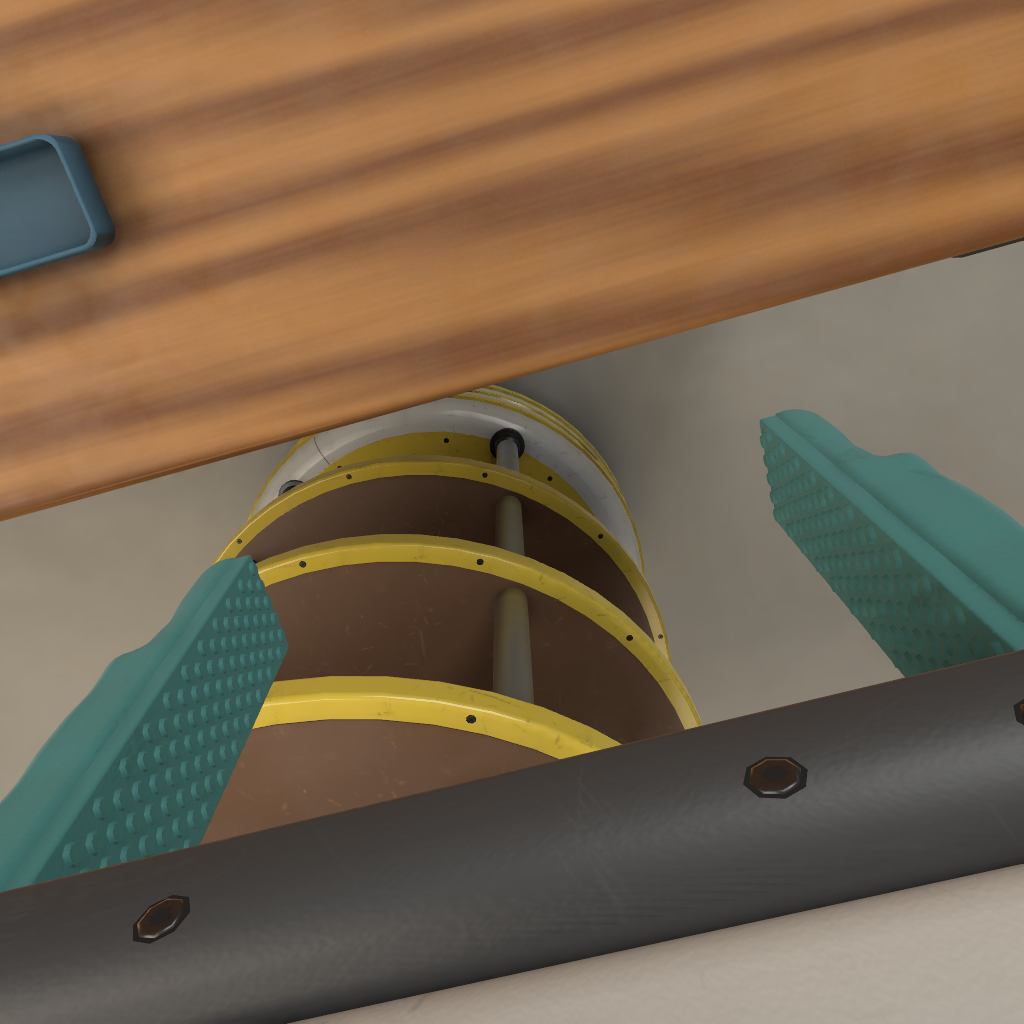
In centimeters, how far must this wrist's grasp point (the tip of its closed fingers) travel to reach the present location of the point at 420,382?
35.5

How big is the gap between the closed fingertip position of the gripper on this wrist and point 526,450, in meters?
0.986

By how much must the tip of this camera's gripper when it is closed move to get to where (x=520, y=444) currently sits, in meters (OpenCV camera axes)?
(0.011, -0.096, 0.973)

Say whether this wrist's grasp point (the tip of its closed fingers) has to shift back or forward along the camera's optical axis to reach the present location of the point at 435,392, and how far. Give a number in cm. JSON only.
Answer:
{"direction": "forward", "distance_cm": 34.4}

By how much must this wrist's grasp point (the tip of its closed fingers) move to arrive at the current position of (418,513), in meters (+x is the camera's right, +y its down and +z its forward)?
(-0.102, -0.004, 0.753)

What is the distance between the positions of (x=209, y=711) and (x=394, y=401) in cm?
39.7

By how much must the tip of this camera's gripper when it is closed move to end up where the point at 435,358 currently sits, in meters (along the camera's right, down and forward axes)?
(-0.047, -0.099, 0.335)

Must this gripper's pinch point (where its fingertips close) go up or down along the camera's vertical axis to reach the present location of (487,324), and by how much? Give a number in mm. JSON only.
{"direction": "up", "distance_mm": 118}

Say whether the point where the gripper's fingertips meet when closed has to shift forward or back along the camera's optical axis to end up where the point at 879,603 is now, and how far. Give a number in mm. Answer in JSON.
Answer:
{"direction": "back", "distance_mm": 58}

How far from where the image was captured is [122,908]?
7.2 cm

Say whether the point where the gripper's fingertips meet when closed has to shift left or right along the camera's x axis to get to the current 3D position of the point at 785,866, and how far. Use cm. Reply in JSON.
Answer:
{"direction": "right", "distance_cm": 1.8}

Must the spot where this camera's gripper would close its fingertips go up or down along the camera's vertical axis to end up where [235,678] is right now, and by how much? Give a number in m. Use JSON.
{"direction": "down", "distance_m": 0.026}

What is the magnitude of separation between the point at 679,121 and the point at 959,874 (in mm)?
488

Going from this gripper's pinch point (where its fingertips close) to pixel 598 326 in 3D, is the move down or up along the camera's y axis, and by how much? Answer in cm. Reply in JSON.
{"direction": "up", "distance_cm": 11.7}

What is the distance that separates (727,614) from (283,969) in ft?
4.862

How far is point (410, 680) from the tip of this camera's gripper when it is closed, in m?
0.345

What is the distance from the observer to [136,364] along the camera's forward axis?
1.706 ft

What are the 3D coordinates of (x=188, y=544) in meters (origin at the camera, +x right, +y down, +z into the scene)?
(-0.536, 0.054, 1.426)

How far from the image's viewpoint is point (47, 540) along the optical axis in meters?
1.420

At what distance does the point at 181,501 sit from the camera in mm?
1399
